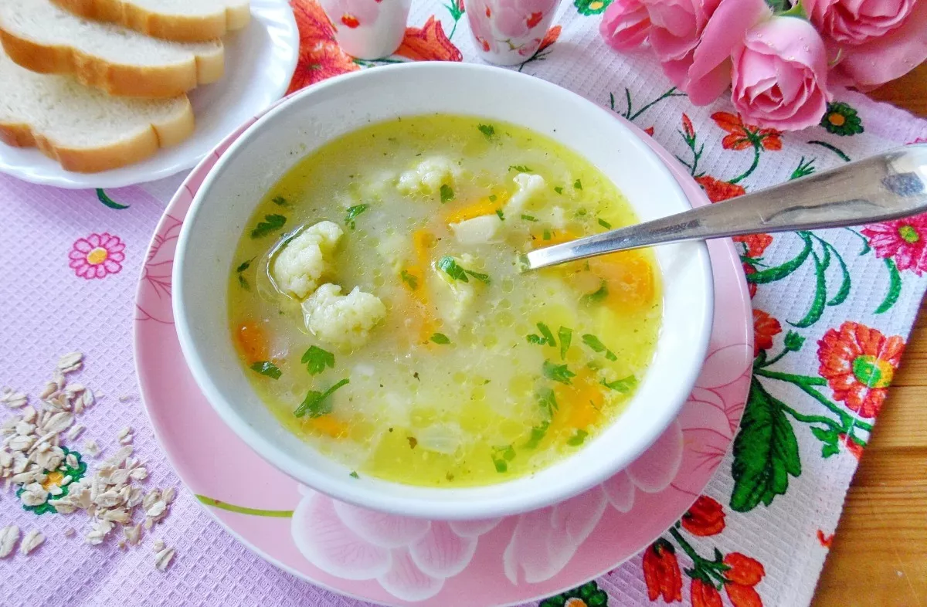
Find the distance between the cauliflower floret @ (342,315) and the camera.
A) 38.6 cm
B) 26.6 cm
B
What distance is the chopped parsley @ (459,270) from the camera at?
A) 16.8 cm
B) 28.3 cm
B
Work out how far the bowl rim @ (346,483) is from the camera's viewpoint.
A) 14.1 cm
B) 22.3 cm
C) 35.4 cm
D) 56.0 cm
B
At what distance from the camera does the vegetable soup @ (440,300) appear?
A) 16.1 cm
B) 28.0 cm
C) 9.3 cm
D) 48.7 cm
B
Which has the larger depth value, the spot at pixel (354,151) or the spot at pixel (520,384)?
A) the spot at pixel (354,151)
B) the spot at pixel (520,384)
A
